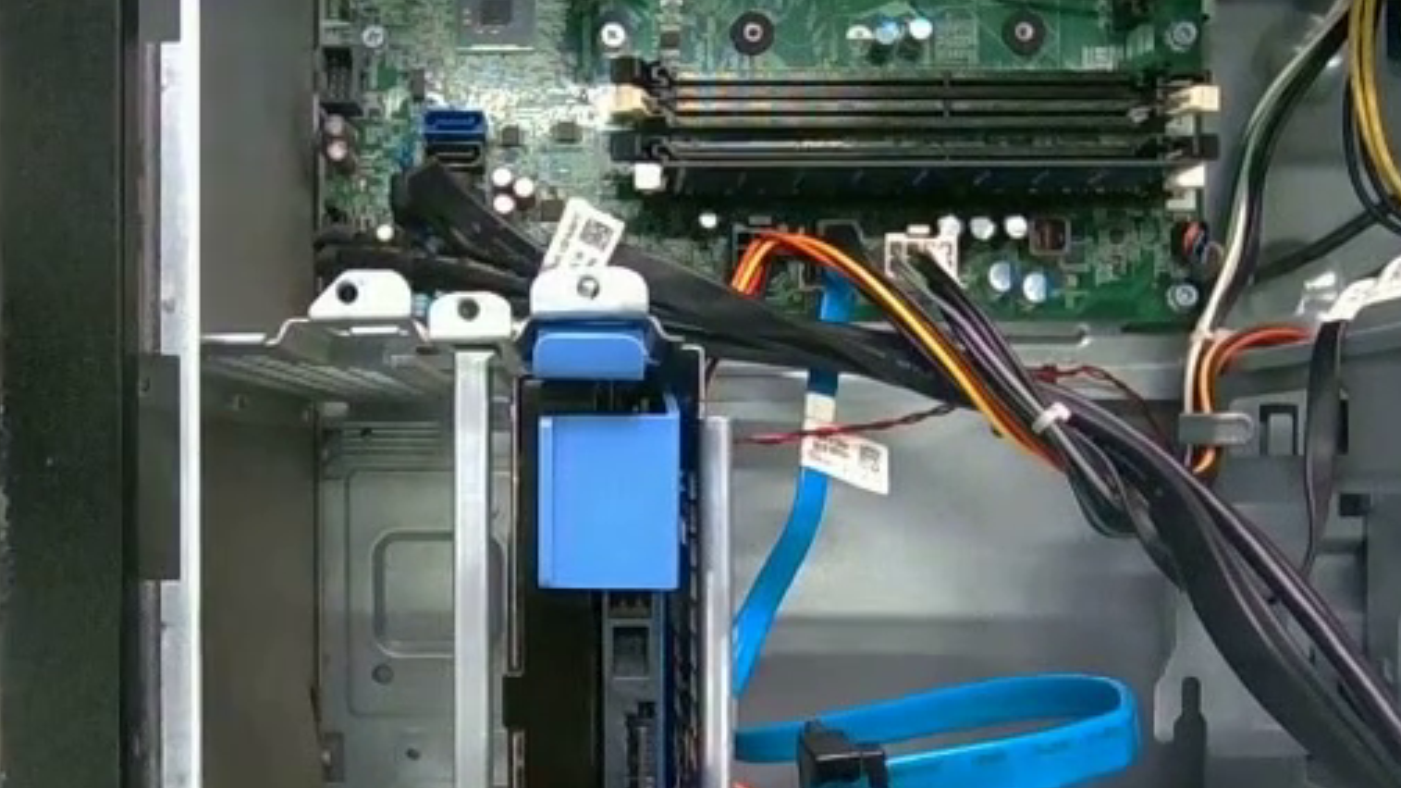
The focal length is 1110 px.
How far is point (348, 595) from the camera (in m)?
0.319
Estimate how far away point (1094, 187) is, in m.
0.292
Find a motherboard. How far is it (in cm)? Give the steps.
Pixel: (708, 12)
Edges: (323, 58), (1205, 58)
Size in the image = 1205 - 323 = 882 px
Physical size: about 24.4 cm
Depth = focal length * physical size / size in the image = 1110 * 24.4 / 882 = 30.7 cm
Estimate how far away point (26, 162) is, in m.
0.150
